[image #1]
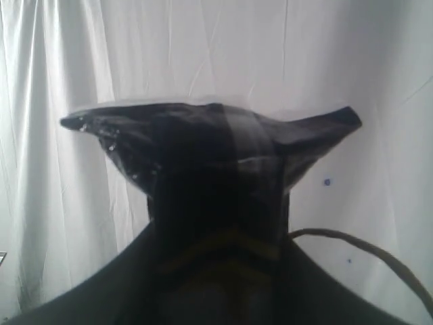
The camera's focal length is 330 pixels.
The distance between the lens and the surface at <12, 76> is 76.7 centimetres.
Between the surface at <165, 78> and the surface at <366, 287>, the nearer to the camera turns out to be the surface at <366, 287>.
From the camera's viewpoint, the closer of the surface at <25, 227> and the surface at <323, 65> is the surface at <323, 65>.
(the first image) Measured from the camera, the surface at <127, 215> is 61.1 centimetres away.
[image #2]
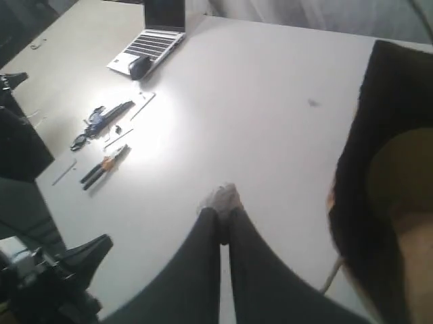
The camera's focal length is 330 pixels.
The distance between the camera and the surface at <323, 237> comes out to 49.6 centimetres.
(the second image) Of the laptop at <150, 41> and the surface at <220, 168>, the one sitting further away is the laptop at <150, 41>.
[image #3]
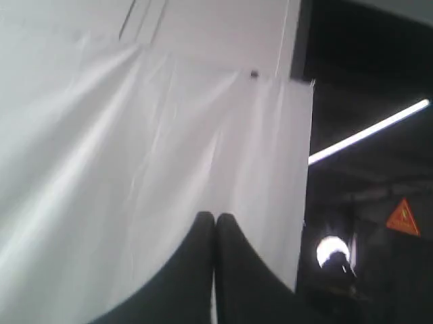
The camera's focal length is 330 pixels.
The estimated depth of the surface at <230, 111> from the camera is 52.8 centimetres.
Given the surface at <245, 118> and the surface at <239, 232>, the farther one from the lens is the surface at <245, 118>.
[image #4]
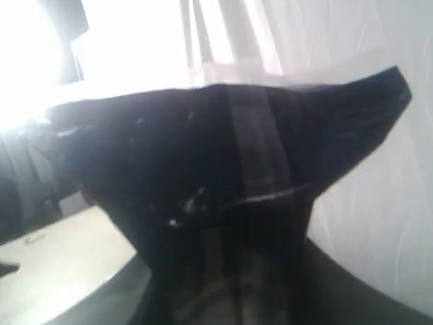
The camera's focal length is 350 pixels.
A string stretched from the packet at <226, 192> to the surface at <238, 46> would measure 81.1 centimetres.
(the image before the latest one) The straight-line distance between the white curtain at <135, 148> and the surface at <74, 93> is 13.3 centimetres.
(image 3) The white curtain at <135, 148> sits 48.7 centimetres from the camera.
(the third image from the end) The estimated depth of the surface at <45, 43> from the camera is 178.5 centimetres.
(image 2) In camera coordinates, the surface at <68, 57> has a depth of 149.5 centimetres.
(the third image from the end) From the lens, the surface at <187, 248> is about 8.9 centimetres away.
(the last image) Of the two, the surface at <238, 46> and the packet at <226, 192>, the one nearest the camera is the packet at <226, 192>.
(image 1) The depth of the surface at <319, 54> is 45.9 centimetres.
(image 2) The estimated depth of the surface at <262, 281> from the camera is 7.5 centimetres.
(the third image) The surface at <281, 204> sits 45.5 centimetres from the camera.
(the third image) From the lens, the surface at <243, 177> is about 47.0 centimetres away.
